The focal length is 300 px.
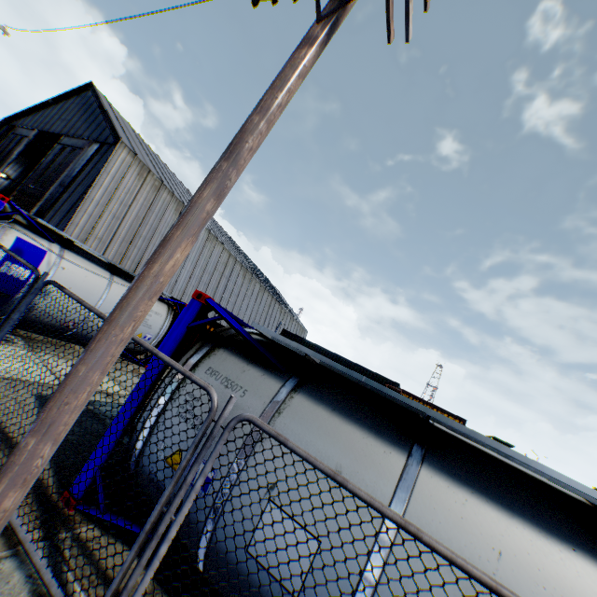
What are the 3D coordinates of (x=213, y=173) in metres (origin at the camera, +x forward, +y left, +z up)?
(2.38, 0.68, 0.99)

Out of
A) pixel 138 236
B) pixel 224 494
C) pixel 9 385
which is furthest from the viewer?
pixel 138 236

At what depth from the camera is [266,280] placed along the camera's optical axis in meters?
55.8

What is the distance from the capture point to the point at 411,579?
94.3 inches

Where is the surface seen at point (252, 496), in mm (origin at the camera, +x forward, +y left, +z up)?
(3012, 466, -2000)

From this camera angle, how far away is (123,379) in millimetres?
9258

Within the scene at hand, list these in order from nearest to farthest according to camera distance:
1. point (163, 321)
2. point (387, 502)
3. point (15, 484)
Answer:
point (15, 484) < point (387, 502) < point (163, 321)

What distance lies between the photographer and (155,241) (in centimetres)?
2600

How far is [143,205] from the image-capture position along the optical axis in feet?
80.3

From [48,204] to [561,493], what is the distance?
30.2 m

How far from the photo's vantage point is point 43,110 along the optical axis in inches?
1211

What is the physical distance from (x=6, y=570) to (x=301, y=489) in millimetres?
2654

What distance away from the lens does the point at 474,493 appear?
8.77 feet

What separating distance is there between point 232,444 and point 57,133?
117ft

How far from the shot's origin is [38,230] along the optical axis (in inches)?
310

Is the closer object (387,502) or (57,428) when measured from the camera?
(57,428)

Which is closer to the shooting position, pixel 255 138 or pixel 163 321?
pixel 255 138

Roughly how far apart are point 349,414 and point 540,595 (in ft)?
6.16

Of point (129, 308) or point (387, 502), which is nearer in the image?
point (129, 308)

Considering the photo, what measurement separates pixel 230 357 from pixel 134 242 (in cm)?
2436

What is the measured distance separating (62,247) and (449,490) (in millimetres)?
10482

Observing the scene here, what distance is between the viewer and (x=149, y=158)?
2812 cm

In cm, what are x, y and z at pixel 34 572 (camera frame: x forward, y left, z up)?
(271, 240, -249)
